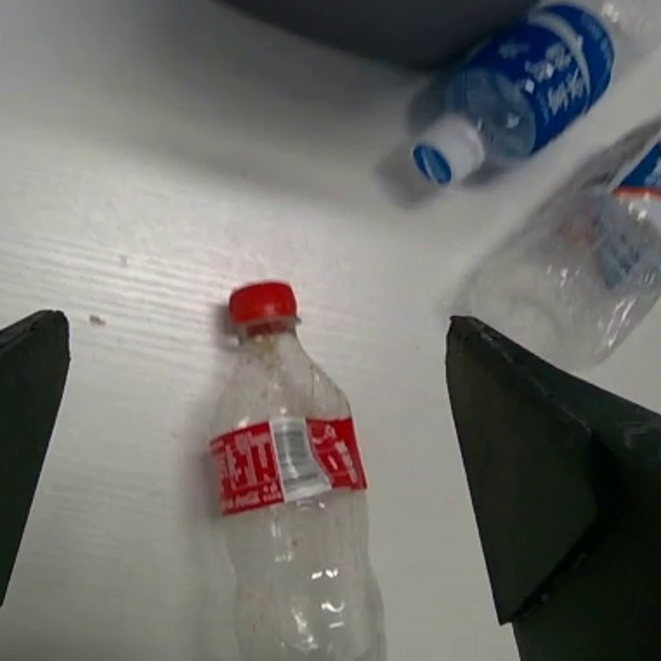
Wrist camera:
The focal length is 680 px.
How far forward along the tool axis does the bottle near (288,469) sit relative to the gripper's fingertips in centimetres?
1.6 cm
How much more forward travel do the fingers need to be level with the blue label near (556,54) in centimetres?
20.4 cm
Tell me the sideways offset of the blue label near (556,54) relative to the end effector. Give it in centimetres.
14.0 cm to the right
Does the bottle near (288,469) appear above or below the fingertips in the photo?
below
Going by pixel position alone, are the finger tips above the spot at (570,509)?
yes
